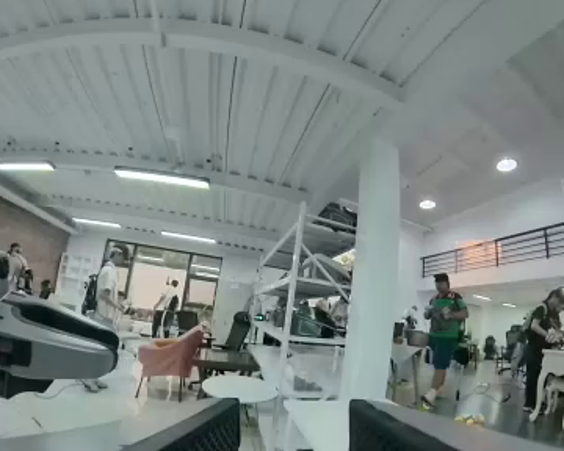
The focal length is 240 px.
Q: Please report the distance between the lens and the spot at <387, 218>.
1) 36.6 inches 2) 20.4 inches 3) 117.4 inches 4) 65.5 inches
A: 4
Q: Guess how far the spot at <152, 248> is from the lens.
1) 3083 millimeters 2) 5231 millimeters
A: 2
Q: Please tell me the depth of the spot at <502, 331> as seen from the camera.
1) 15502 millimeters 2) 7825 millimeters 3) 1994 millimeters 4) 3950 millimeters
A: 4
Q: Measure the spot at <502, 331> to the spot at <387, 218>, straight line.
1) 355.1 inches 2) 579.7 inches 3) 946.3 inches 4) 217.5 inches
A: 4
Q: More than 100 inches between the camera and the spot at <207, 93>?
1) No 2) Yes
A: 1
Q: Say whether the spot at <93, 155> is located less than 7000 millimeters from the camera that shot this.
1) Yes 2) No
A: 1
